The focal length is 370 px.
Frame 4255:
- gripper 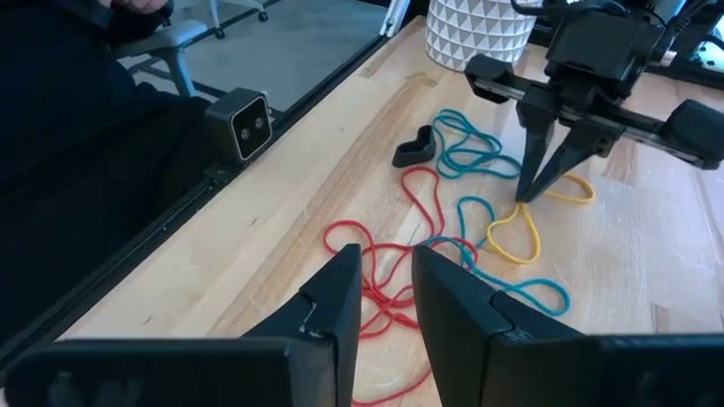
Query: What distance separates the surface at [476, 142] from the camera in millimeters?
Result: 363 mm
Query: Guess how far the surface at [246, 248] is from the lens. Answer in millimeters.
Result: 257 mm
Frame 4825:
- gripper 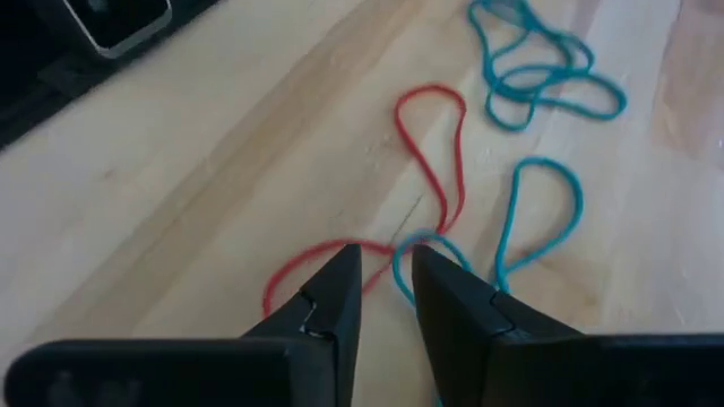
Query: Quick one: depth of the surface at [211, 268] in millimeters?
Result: 130 mm
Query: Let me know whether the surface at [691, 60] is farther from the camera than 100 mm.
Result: yes
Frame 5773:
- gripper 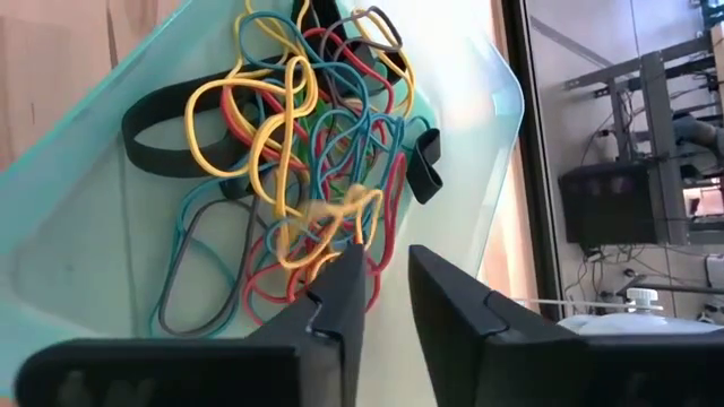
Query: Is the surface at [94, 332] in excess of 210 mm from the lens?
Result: no
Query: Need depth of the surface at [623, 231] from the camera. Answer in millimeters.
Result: 2209 mm
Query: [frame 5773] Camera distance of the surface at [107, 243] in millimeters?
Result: 153 mm
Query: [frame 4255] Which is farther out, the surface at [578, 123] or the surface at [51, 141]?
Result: the surface at [51, 141]
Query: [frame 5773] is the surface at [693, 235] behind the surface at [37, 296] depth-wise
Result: yes
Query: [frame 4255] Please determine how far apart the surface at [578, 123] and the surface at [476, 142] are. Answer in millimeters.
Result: 105 mm
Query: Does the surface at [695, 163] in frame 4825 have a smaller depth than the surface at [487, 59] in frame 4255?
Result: yes
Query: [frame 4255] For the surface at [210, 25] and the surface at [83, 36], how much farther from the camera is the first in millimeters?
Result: 1906 mm
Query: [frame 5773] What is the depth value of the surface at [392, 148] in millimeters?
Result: 238 mm
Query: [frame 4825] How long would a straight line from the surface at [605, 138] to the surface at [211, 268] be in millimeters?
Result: 184 mm
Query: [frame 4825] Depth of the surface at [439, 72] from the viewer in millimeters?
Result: 190 mm
